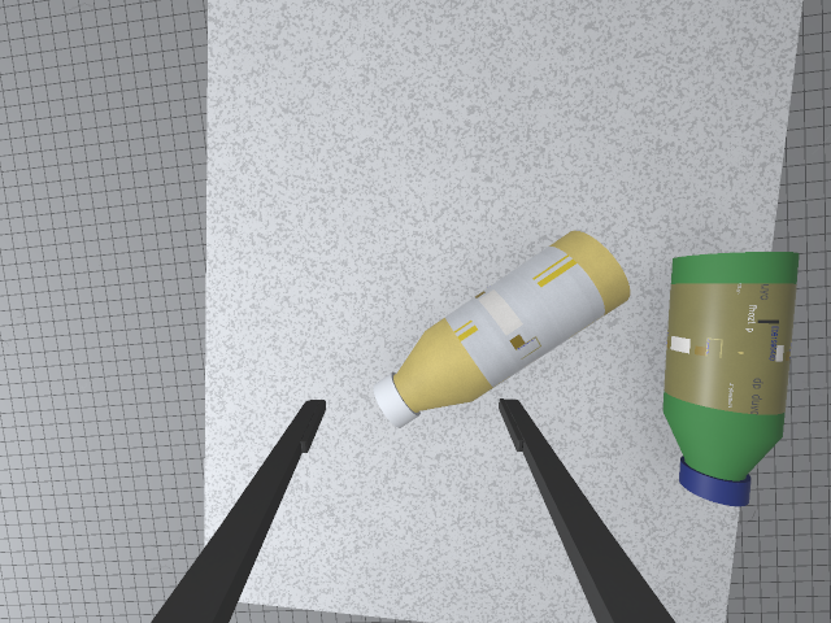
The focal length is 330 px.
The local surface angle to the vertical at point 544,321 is 82°.
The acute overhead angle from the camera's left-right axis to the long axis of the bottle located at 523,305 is 35°.
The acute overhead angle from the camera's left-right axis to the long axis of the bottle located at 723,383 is 89°.
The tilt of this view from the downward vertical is 5°.
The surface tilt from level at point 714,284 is 51°.
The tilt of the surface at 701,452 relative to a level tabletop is 60°.
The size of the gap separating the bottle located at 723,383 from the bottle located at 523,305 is 3 cm.
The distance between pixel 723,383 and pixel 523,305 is 11 cm.
